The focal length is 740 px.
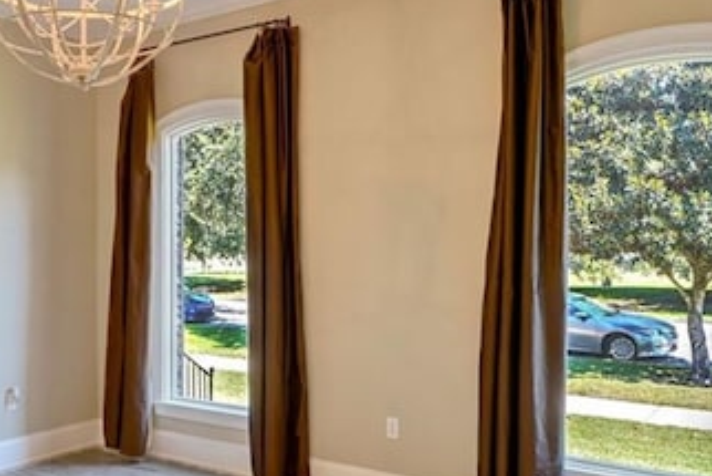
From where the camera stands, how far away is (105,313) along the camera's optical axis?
17.6 feet

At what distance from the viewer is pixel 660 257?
12.7ft

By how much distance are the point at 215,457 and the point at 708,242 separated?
10.4 ft

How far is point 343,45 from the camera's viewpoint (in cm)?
445

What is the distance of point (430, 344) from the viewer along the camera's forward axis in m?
4.20

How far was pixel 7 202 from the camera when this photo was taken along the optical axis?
186 inches

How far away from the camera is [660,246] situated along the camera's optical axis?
386 centimetres

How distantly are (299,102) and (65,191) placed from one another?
1926 millimetres

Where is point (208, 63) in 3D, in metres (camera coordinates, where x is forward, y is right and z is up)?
(4.94, -1.01, 1.19)

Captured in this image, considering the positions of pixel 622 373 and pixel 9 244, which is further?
pixel 9 244

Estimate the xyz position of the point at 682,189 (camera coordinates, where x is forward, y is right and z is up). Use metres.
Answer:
(3.80, 1.50, 0.22)

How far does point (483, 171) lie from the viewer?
4056 millimetres

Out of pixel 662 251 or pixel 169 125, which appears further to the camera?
pixel 169 125

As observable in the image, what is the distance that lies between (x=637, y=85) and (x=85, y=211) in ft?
12.2

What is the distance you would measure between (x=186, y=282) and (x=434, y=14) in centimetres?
247

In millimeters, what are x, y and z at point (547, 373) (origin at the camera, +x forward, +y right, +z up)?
(3749, 892, -652)

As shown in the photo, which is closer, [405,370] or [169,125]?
[405,370]

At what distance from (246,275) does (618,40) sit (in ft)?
7.94

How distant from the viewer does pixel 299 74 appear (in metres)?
4.57

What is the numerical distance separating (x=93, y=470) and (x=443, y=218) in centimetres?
284

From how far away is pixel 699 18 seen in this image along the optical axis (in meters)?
3.61
